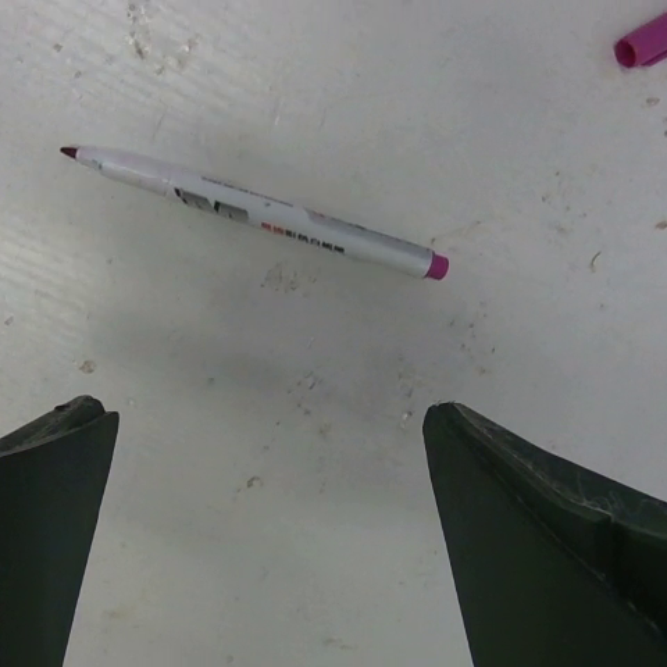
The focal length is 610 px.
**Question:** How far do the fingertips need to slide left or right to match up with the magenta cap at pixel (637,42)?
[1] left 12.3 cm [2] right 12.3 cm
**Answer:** 2

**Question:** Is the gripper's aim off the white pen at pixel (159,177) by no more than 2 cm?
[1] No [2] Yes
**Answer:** 1

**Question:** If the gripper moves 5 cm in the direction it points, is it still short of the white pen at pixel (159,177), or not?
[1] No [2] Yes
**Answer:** 2

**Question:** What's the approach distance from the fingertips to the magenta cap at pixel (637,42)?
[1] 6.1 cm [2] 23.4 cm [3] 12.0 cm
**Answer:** 3

